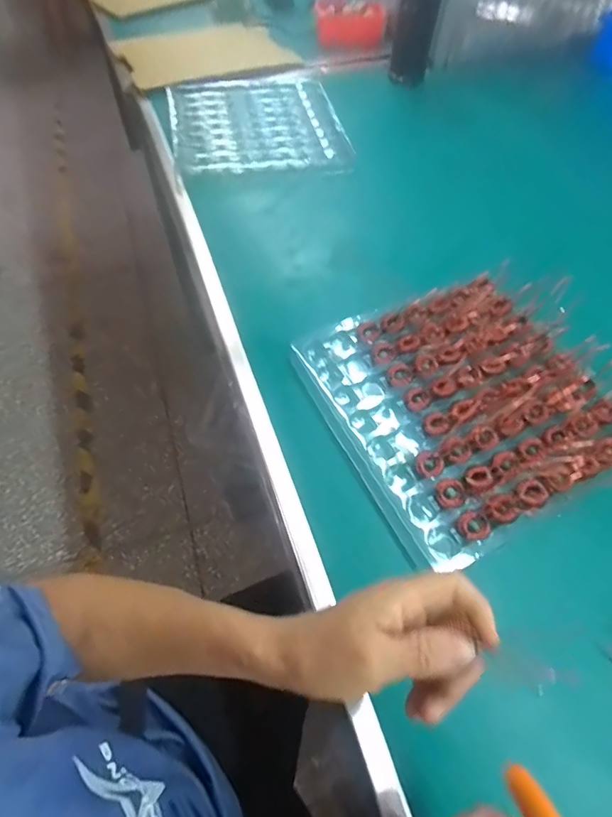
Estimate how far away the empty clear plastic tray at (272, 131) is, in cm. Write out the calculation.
Edge pixels: (170, 137), (345, 131)
True span ≈ 30.7 cm
Apparent span = √((345 - 170)² + (137 - 131)²) = 175 px
Focal length ≈ 450 px
Depth = focal length · true span / apparent span = 450 · 30.7 / 175 = 78.9 cm
